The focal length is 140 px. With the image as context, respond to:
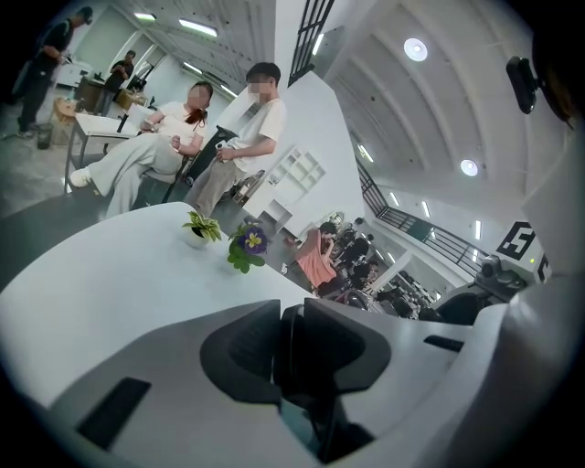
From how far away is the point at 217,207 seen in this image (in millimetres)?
2118

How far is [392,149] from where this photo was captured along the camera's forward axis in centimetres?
514.6

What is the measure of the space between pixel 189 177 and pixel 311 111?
314.1 cm

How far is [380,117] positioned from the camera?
422.6cm

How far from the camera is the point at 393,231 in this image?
15.645 ft

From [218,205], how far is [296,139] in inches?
94.49

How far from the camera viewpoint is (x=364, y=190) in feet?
18.428

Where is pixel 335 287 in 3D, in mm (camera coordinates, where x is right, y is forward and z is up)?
(734, 2153, -957)

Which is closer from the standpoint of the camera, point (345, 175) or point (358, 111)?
point (345, 175)

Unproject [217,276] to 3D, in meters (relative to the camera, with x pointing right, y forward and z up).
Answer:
(-0.169, 0.287, -0.106)

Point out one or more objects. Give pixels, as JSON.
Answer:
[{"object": "thin dark side handle", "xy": [292, 362]}]

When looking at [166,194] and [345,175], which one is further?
[345,175]

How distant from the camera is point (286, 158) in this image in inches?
120.95

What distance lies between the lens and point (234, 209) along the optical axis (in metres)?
2.580

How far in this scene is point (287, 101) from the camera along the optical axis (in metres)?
2.637

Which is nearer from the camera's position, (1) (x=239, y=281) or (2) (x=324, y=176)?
(1) (x=239, y=281)

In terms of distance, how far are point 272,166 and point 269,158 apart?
0.718 feet

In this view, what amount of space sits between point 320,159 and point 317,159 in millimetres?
75
